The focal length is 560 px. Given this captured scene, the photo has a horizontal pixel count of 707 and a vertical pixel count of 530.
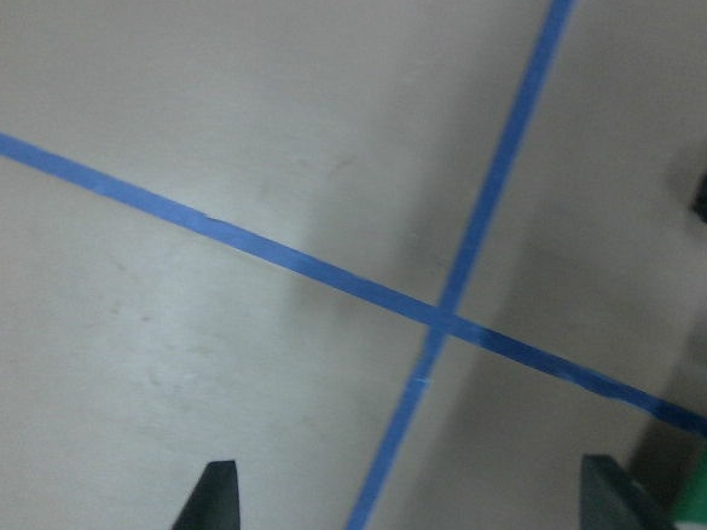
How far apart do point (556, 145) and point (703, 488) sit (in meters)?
0.172

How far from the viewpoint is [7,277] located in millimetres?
263

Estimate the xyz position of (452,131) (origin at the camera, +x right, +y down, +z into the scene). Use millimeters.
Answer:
(46, -62, 258)

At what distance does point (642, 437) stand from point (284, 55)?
25.5 cm

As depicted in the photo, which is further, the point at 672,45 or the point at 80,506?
the point at 80,506

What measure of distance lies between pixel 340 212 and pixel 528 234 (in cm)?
9.0

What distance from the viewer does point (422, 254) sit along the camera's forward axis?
266 mm

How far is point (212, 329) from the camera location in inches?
10.61

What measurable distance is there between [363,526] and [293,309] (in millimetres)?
119

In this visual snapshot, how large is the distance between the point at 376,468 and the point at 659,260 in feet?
0.566

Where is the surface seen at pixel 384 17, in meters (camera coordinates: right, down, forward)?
(0.014, -0.110, 0.250)

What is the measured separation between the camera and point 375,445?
0.919 feet

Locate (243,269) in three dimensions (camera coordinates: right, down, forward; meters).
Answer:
(-0.052, 0.002, 0.265)

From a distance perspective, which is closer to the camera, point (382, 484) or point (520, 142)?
point (520, 142)

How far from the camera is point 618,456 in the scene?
0.930ft

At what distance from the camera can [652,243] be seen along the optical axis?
0.268m

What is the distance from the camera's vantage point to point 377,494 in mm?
284

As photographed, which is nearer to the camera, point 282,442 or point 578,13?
point 578,13

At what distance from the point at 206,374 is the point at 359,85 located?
155mm

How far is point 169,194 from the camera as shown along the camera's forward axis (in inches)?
10.20

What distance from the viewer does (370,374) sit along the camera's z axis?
0.274 meters
